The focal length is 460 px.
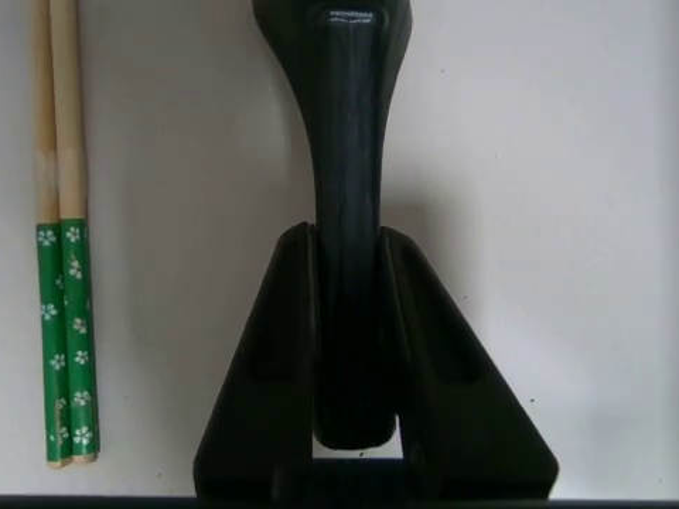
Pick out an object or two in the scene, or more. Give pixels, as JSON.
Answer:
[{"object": "black spoon", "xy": [348, 168]}]

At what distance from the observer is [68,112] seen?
0.141 meters

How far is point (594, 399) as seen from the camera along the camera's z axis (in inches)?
6.71

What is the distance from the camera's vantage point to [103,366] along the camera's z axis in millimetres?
146

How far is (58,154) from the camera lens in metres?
0.141

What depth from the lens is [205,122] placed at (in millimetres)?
150

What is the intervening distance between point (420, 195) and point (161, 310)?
95 mm

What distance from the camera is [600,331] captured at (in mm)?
171

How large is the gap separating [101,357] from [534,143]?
16.2cm

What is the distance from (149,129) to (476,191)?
0.112 metres

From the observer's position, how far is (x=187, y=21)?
14.5 cm

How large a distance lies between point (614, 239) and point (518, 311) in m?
0.042

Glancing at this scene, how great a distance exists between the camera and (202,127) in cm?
15.0

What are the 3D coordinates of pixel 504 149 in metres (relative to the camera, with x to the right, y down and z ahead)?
(0.056, -0.036, 0.162)

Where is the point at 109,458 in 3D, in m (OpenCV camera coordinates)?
(-0.075, 0.067, 0.146)
